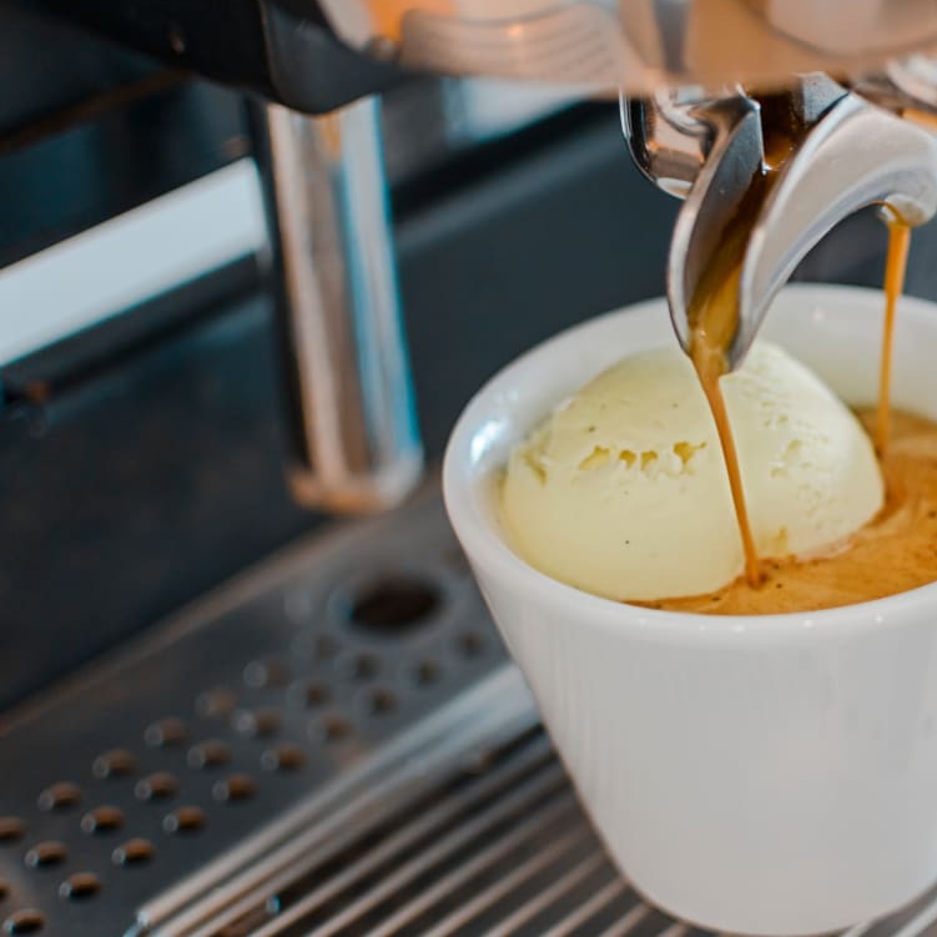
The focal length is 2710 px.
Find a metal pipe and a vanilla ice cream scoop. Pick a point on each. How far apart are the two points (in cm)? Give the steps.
Metal pipe: pixel (338, 310), depth ≈ 38.3 cm
Vanilla ice cream scoop: pixel (671, 477), depth ≈ 36.0 cm
Gap in the image plane ≈ 5.4 cm
Depth gap = 38.3 - 36.0 = 2.3 cm
Straight-line distance = √(gap in the image plane² + depth gap²) = √(5.4² + 2.3²) = 5.9 cm
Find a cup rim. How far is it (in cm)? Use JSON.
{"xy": [762, 624], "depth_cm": 33.5}
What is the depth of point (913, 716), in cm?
35.4
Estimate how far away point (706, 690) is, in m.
0.343
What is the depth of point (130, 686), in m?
0.426
